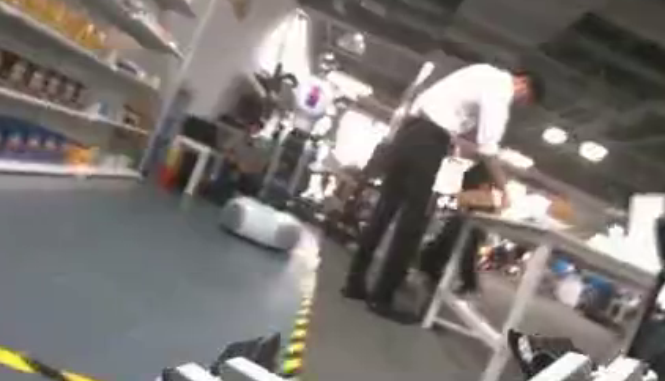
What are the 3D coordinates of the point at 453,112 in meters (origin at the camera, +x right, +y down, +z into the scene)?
(0.727, -0.464, 3.111)

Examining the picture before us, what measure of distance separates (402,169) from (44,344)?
224.1 centimetres

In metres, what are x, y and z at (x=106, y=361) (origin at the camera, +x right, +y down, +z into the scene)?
(-0.560, 0.426, 1.319)

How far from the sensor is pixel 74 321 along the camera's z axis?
1485 millimetres

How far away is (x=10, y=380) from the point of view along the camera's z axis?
1.082 m

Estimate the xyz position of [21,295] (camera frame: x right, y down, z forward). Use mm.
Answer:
(-886, 301, 1543)

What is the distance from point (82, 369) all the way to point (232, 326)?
29.57 inches

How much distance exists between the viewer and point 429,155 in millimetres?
3112

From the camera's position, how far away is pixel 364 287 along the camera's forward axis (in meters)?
3.419

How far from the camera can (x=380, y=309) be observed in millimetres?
3203

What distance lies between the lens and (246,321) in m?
2.091

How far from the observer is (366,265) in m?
3.413

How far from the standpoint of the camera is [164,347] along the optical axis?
1542 millimetres

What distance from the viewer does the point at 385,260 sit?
3.181 m

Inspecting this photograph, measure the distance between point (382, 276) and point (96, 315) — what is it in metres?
1.896

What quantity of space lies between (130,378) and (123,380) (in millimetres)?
20
